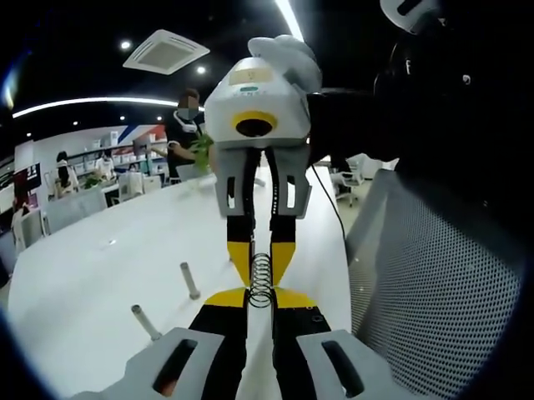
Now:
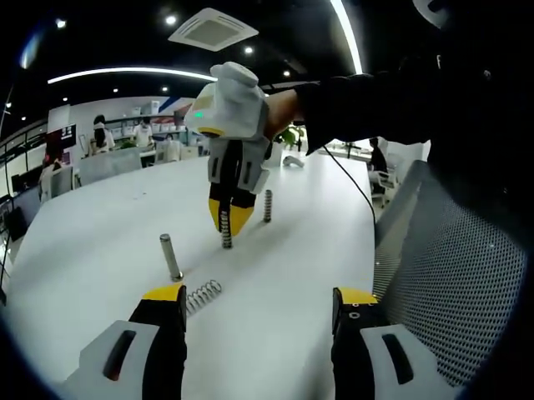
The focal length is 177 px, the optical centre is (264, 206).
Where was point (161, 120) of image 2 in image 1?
[121, 151]
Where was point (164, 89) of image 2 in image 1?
[122, 118]
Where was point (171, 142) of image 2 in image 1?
[132, 174]
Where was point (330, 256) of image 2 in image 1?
[303, 289]
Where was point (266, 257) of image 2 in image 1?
hidden
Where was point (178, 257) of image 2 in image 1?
[154, 315]
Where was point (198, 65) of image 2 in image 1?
[153, 90]
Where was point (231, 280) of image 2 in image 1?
hidden
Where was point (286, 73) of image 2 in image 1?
hidden
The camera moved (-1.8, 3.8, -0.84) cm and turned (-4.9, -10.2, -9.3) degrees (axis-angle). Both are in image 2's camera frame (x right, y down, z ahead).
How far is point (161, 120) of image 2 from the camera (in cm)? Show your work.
In image 1: (121, 151)
Lens distortion: too large to triangulate
Depth by eye ≈ 356.2 cm
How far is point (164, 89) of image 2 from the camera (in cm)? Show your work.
In image 1: (122, 118)
Lens distortion: too large to triangulate
Depth by eye ≈ 328.6 cm
